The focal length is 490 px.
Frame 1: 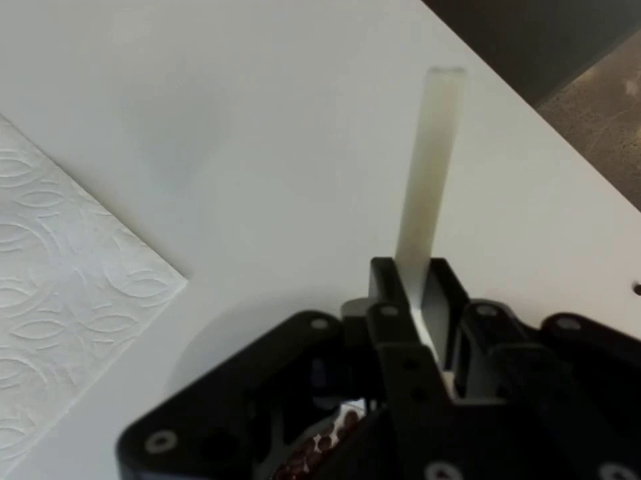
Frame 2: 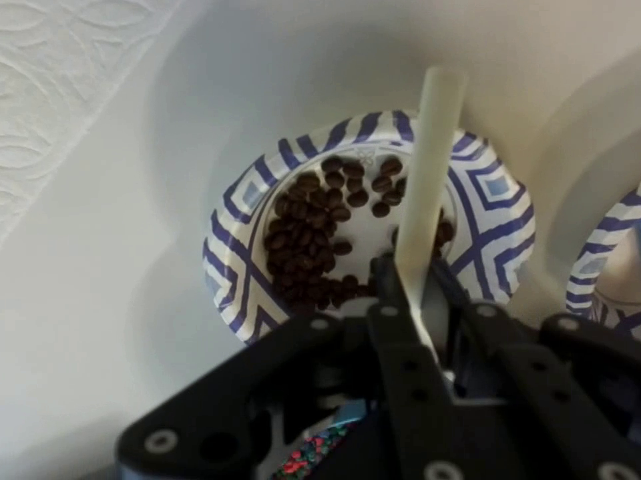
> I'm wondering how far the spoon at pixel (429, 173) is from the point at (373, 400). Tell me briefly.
approx 73 mm
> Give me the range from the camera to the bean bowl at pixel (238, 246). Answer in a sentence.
It's 213 mm away.
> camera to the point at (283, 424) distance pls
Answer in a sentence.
Its depth is about 109 mm.
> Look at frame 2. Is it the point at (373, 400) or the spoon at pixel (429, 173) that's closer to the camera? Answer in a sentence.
The point at (373, 400) is closer to the camera.
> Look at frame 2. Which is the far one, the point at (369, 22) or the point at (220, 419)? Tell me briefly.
The point at (369, 22), by depth.
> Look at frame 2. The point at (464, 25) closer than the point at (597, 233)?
yep
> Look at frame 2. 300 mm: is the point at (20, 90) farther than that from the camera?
nope
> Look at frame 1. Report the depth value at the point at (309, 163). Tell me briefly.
About 325 mm from the camera.
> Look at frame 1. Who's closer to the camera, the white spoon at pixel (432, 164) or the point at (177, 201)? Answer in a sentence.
It's the white spoon at pixel (432, 164).
